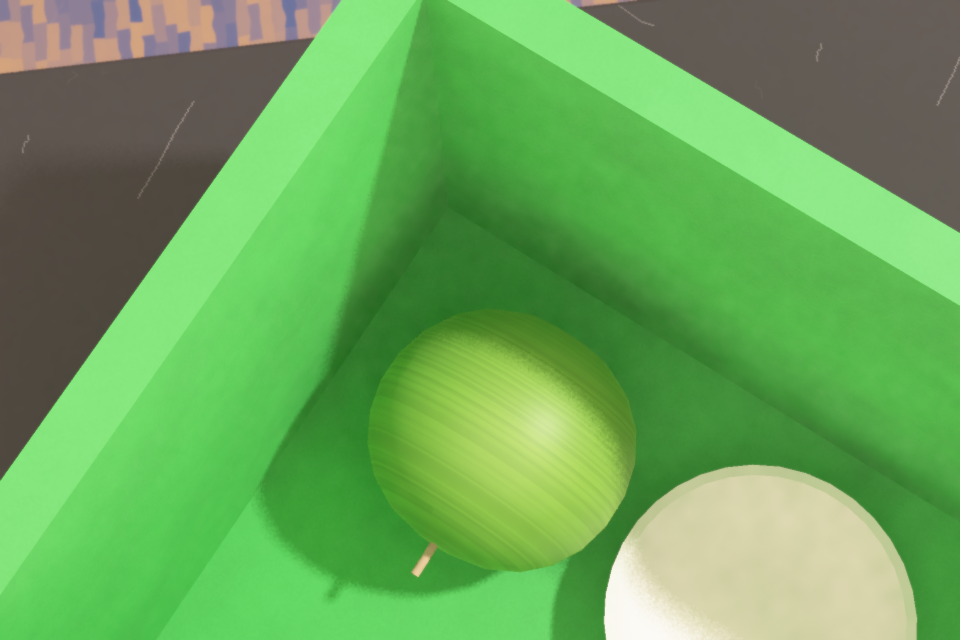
Question: how about the spot at (112,178), is it farther than 24 centimeters from the camera
Answer: Yep

Question: Depth of the spot at (65,211) from the viewer? A rough figure will do.
Answer: About 54 centimeters

Question: distance from camera to the spot at (129,386)? A rough figure will do.
Answer: About 36 centimeters

Question: Depth to the spot at (403,351), please. A rough figure will do.
Answer: About 48 centimeters

